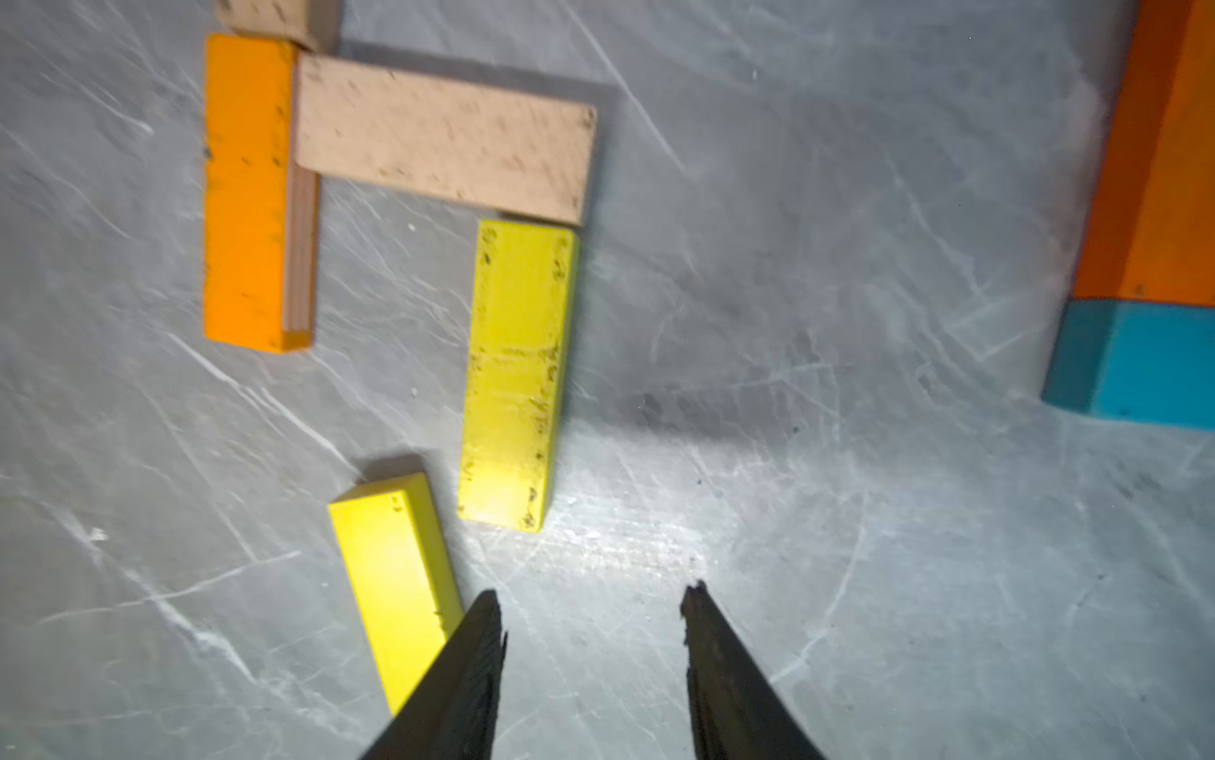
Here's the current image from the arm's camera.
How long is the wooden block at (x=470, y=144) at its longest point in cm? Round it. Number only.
9
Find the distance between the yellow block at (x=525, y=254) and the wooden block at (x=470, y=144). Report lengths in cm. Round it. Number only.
3
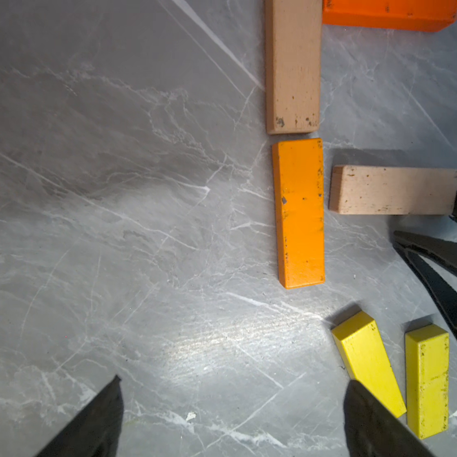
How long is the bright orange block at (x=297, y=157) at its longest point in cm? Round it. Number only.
9
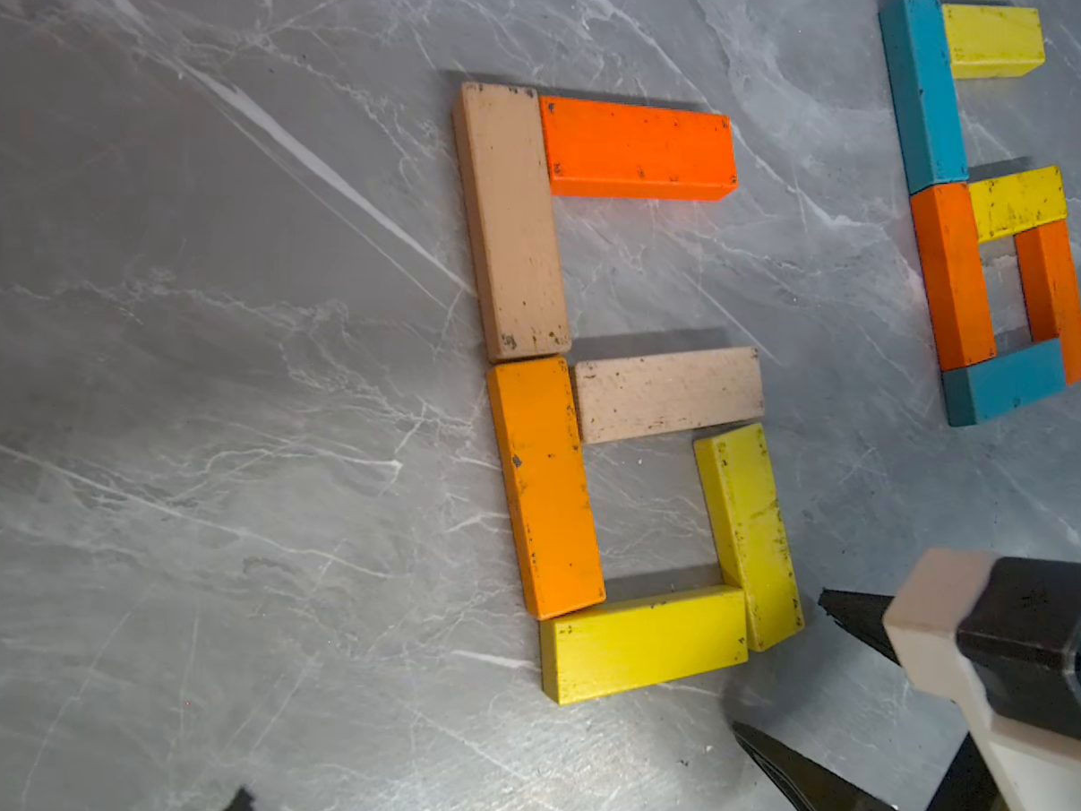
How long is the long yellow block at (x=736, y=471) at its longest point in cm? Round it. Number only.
9
